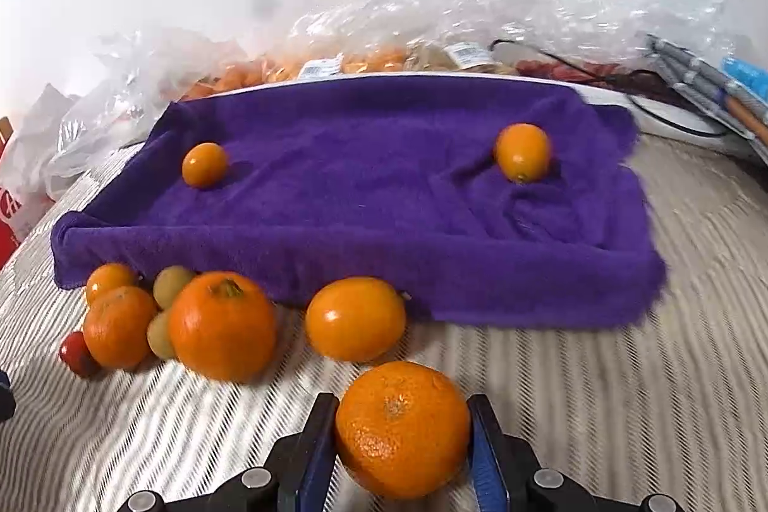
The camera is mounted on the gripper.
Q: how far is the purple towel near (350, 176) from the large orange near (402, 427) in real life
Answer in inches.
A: 7.0 inches.
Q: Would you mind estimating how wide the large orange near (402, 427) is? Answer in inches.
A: 1.5 inches.
